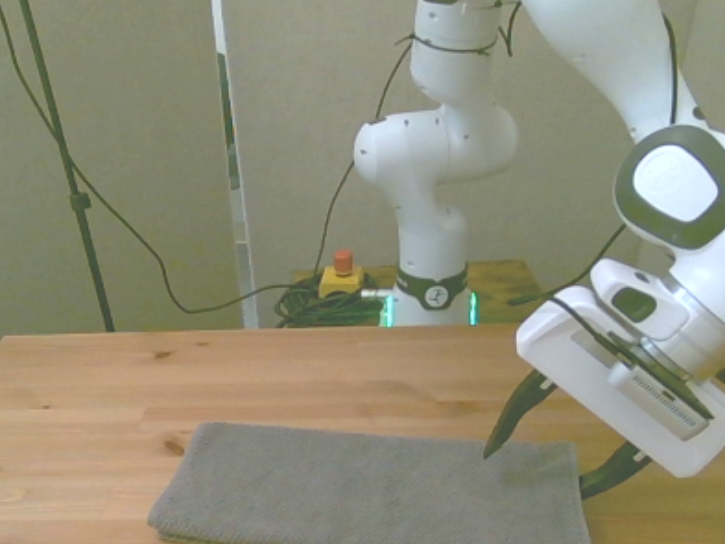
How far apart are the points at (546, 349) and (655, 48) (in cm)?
31.1
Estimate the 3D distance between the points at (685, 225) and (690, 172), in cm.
4.0
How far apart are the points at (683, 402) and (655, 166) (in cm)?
19.3
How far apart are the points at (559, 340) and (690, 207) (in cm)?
13.7
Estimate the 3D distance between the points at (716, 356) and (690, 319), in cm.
3.7
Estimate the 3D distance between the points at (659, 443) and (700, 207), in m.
0.198
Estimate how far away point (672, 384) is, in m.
0.586
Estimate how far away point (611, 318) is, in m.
0.575
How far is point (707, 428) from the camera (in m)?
0.605
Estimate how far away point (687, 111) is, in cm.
67.3
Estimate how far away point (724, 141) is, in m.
0.555
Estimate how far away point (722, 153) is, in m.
0.544
